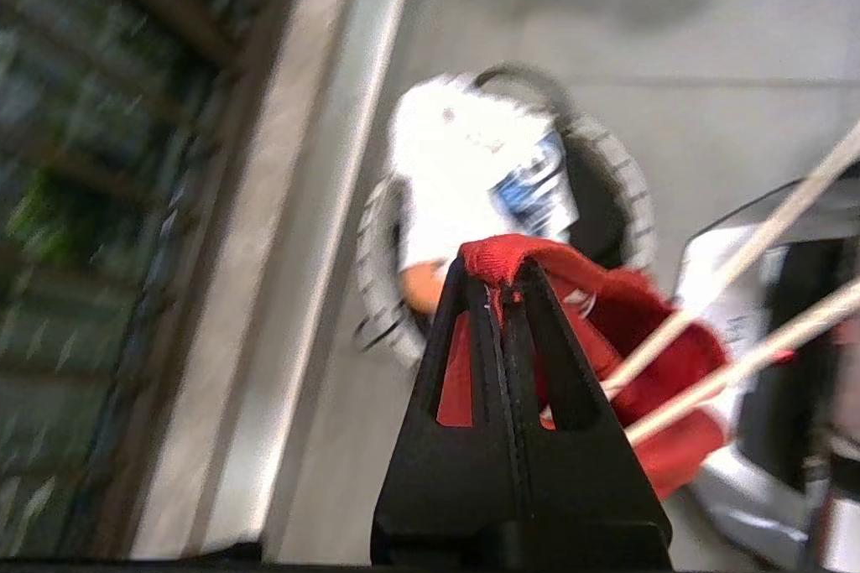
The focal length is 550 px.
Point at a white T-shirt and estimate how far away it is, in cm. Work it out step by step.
Location: (479, 162)
Edge pixels: (398, 176), (563, 153)
Span in the image = sqrt((563 - 398)^2 + (176 - 153)^2) = 167 px
True span: about 21.7 cm
Distance = focal length * true span / span in the image = 550 * 21.7 / 167 = 71.5 cm
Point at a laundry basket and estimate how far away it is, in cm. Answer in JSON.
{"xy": [613, 236], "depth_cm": 68.0}
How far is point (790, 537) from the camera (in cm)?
58.3
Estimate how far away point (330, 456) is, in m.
1.081
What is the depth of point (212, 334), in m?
0.879
